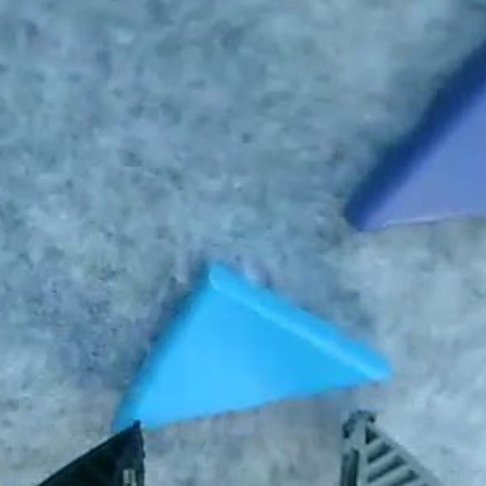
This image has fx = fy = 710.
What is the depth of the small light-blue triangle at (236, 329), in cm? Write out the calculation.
True size ~ 2.4 cm
Endpoints: (224, 266), (252, 406)
Apparent size = sqrt((252 - 224)**2 + (406 - 266)**2) = 143 px
Distance = focal length * true size / apparent size = 710 * 2.4 / 143 = 11.9 cm
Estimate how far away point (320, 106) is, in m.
0.103
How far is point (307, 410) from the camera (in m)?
0.127
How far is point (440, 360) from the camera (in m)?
0.121
